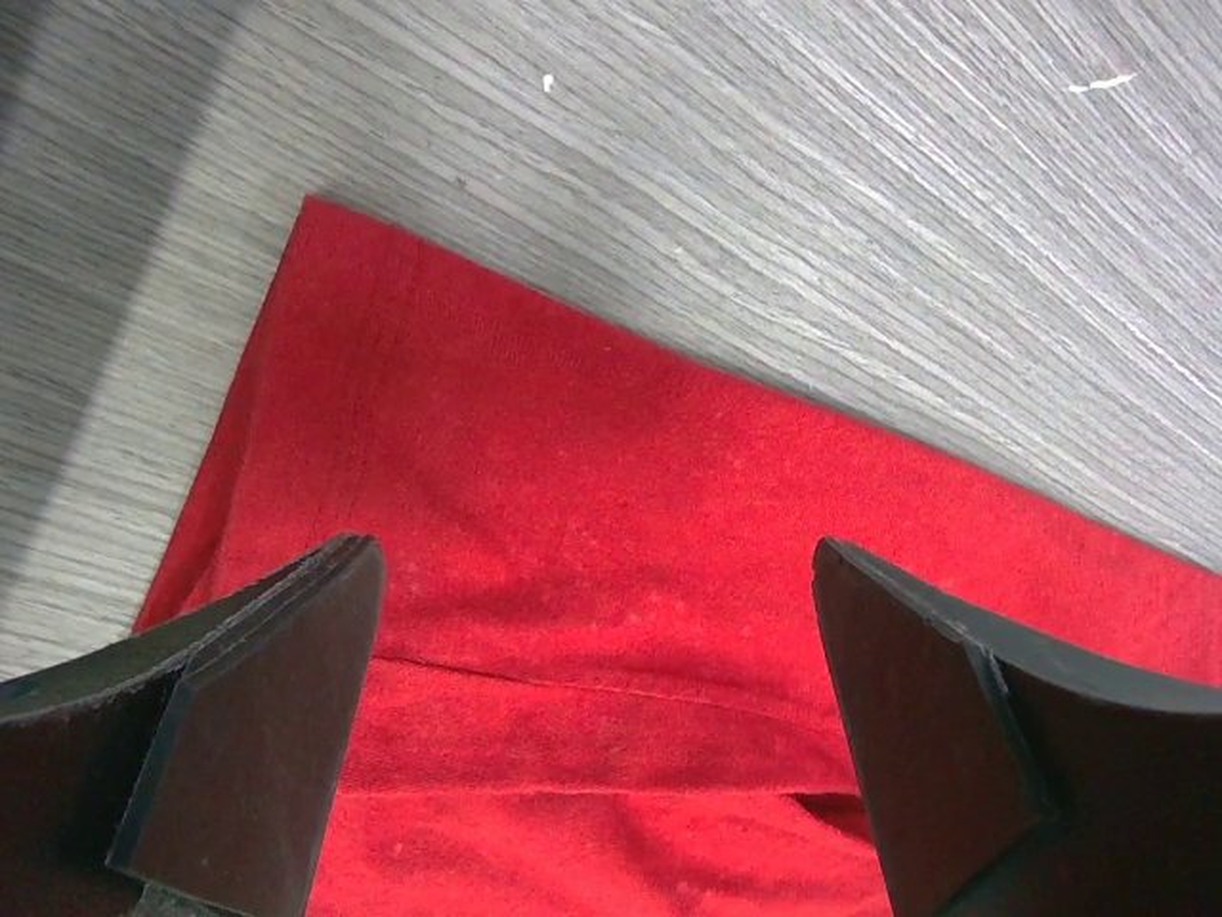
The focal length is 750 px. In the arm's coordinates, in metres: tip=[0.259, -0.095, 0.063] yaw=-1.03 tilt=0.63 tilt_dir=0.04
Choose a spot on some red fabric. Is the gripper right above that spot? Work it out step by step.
Red fabric: at (600, 725)
Going straight down, the gripper lands at: (538, 479)
Offset right in the image ≈ 0.014 m
Offset up in the image ≈ -0.074 m
Image right, in the arm's axes = (cos(yaw), sin(yaw)) = (cos(-1.03), sin(-1.03)) = (0.515, -0.857)
Image up, in the arm's axes = (-sin(yaw), cos(yaw)) = (0.857, 0.515)
Move = offset right × image right + offset up × image up = 0.014 × (0.515, -0.857) + (-0.074) × (0.857, 0.515) = (-0.056, -0.050) m
New position = tip + move = (0.259, -0.095) + (-0.056, -0.050) = (0.203, -0.145) m
Distance to move = √((-0.056)² + (-0.050)²) = 0.075 m
Lined up (within 0.02 m)? 0.075 ≥ 0.02, so no
